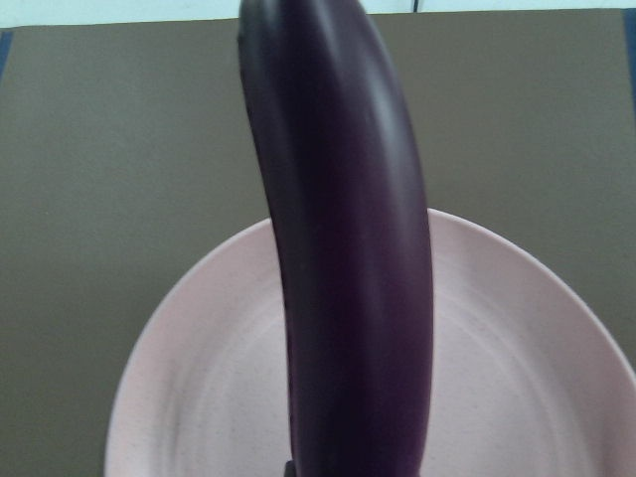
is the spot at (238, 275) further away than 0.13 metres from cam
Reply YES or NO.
YES
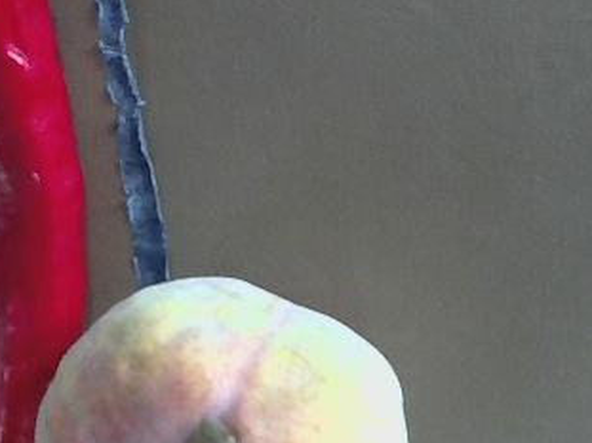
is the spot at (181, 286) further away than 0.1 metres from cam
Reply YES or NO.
YES
